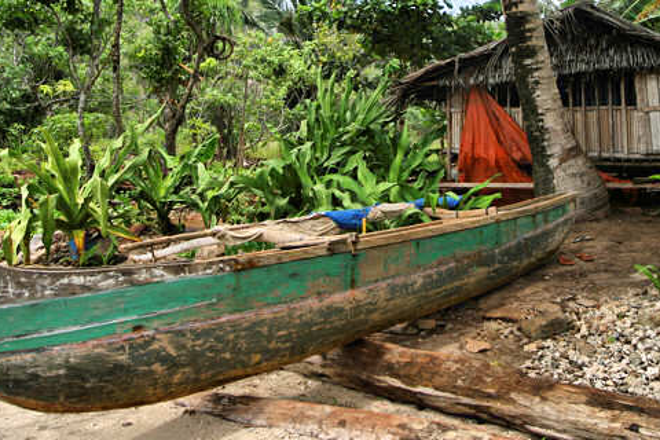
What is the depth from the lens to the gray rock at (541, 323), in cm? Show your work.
Opposite edges: (519, 330), (568, 314)
Real size parallel to the image plane ≈ 37.6 cm
Apparent size = sqrt((568 - 519)^2 + (330 - 314)^2) = 52 px
Focal length ≈ 550 px
Distance = focal length * real size / apparent size = 550 * 37.6 / 52 = 397.7 cm
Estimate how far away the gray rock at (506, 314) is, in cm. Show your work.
Opposite edges: (483, 313), (523, 318)
Real size parallel to the image plane ≈ 32.9 cm
Apparent size = sqrt((523 - 483)^2 + (318 - 313)^2) = 40 px
Distance = focal length * real size / apparent size = 550 * 32.9 / 40 = 452.4 cm
